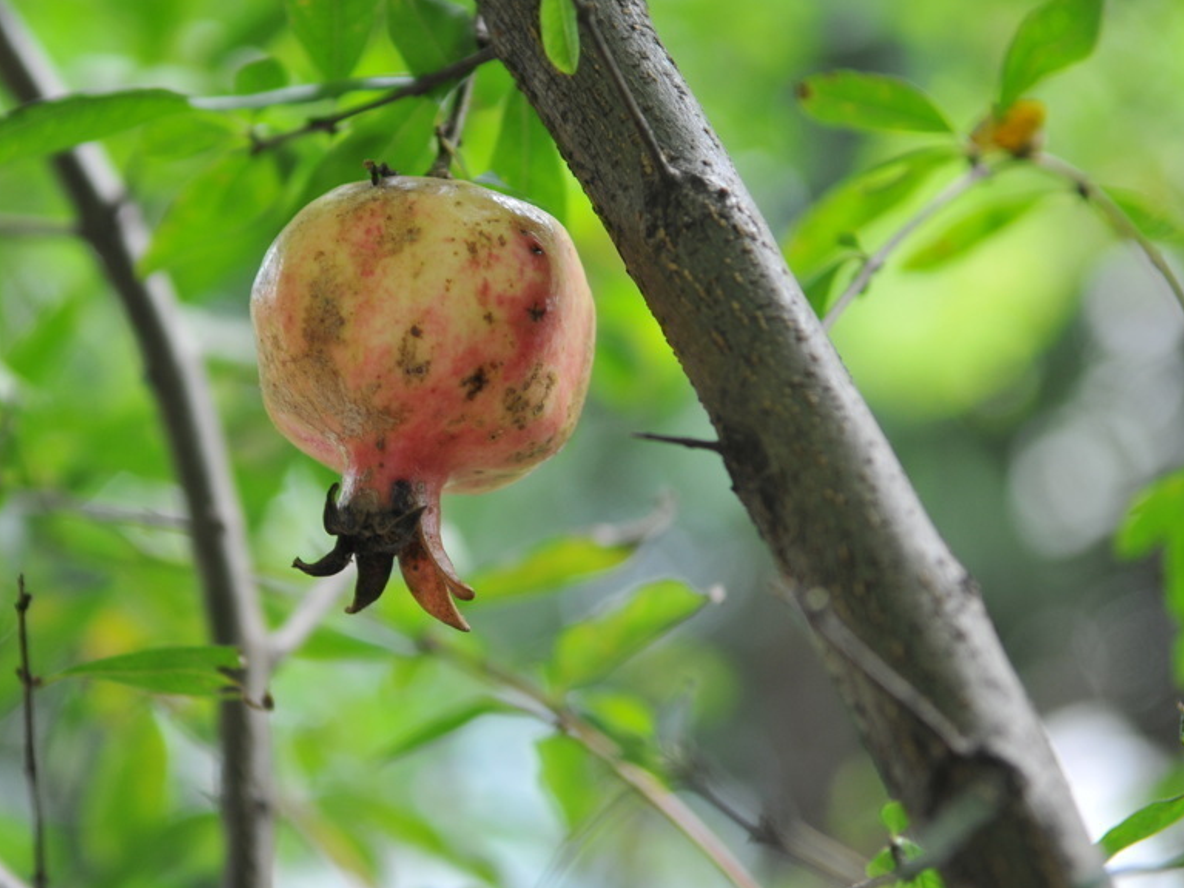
Less than 20 inches between the lens and point (933,708)? Answer: yes
What's the camera's distance to the pomegranate? In inches, please. Answer: 14.5 inches
Give me the depth of point (549,367). In inches, please. Answer: 14.9 inches
Determine whether point (773,321) is located at a distance greater than 30 inches from the camera. Answer: no
